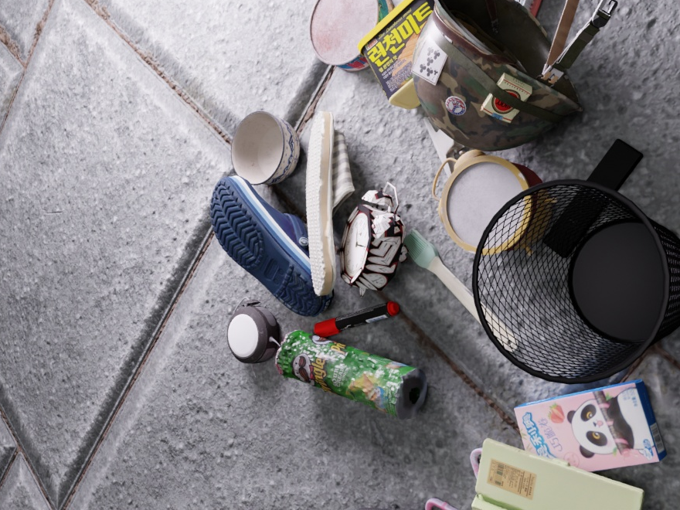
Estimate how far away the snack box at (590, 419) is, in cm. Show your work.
Opposite edges: (523, 446), (655, 418)
Actual size parallel to the image plane ≈ 15.5 cm
Size in pixels = √((655 - 523)² + (446 - 418)²) = 135 px
Focal length ≈ 710 px
Distance = focal length · actual size / size in pixels = 710 · 15.5 / 135 = 81.5 cm
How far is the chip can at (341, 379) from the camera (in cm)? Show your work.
Opposite edges: (277, 350), (425, 398)
Actual size parallel to the image plane ≈ 21.7 cm
Size in pixels = √((425 - 277)² + (398 - 350)²) = 156 px
Distance = focal length · actual size / size in pixels = 710 · 21.7 / 156 = 98.8 cm
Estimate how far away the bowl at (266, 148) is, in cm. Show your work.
Opposite edges: (266, 111), (266, 184)
Actual size parallel to the image plane ≈ 11.6 cm
Size in pixels = 184 - 111 = 73 px
Distance = focal length · actual size / size in pixels = 710 · 11.6 / 73 = 112.8 cm
